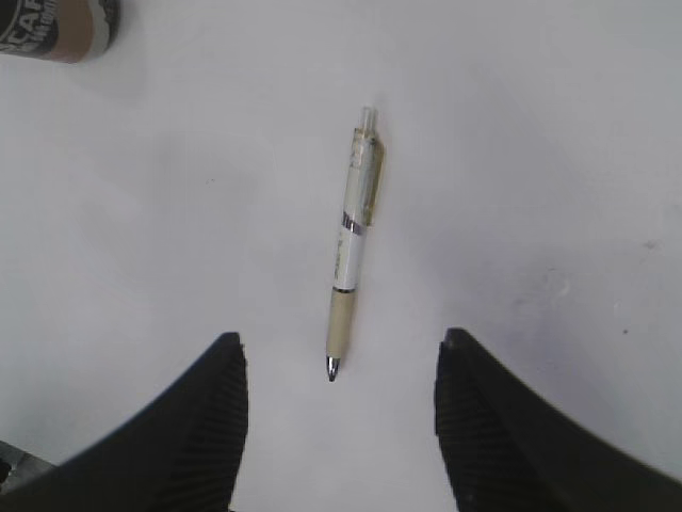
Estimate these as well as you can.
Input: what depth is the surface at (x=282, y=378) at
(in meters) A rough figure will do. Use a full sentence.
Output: The range from the camera to the surface at (x=282, y=378) is 0.30m.
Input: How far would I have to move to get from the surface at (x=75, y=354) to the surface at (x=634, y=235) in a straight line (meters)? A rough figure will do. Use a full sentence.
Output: From the surface at (x=75, y=354) to the surface at (x=634, y=235) it is 0.33m.
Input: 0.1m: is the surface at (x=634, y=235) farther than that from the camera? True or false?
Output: True.
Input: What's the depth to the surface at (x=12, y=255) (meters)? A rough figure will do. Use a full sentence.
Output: The camera sees the surface at (x=12, y=255) at a depth of 0.34m.
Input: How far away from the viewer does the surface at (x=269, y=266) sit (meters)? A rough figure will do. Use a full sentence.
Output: The camera sees the surface at (x=269, y=266) at a depth of 0.29m.
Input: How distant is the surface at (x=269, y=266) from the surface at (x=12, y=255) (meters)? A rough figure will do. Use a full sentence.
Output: A straight line from the surface at (x=12, y=255) to the surface at (x=269, y=266) would be 0.18m long.
